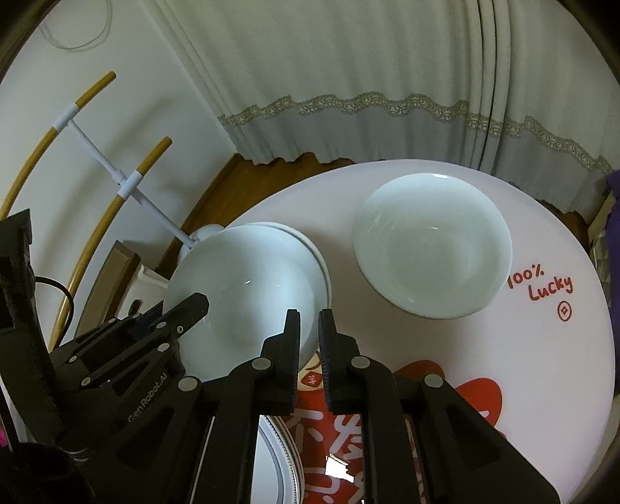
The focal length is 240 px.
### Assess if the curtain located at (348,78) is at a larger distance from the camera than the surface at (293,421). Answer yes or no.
yes

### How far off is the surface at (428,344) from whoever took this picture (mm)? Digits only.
160

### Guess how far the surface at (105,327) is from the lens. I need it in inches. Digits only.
4.6

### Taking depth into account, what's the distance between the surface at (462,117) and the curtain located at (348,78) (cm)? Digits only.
48.1

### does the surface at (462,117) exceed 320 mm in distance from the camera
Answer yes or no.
yes

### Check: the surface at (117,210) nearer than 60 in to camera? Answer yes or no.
yes

